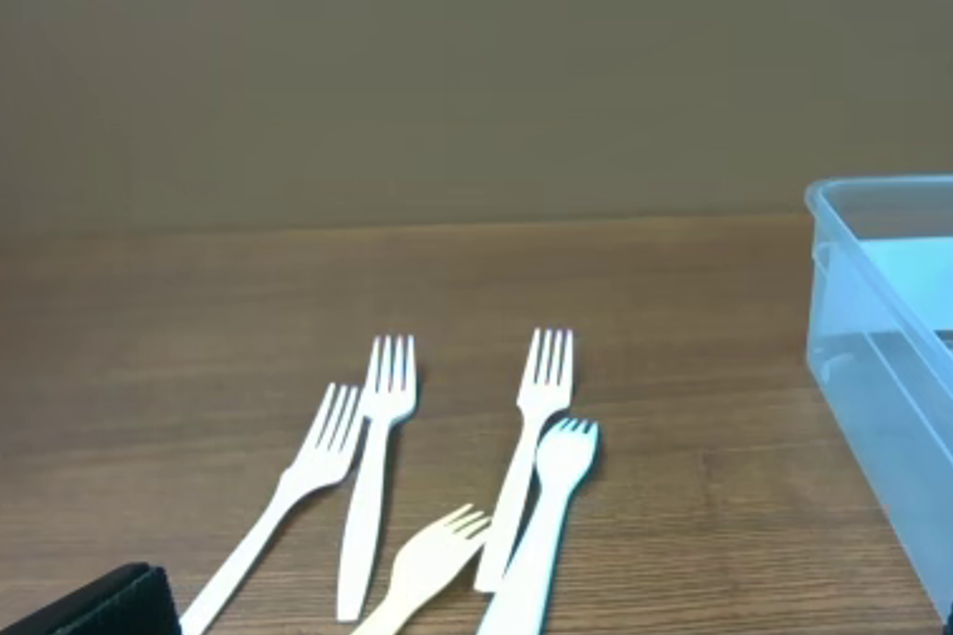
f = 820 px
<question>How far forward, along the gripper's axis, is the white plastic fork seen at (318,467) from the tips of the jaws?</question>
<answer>0.237 m</answer>
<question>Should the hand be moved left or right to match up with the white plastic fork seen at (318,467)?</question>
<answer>left</answer>
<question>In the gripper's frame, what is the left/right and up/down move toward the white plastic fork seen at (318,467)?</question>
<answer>left 0.116 m, down 0.157 m</answer>
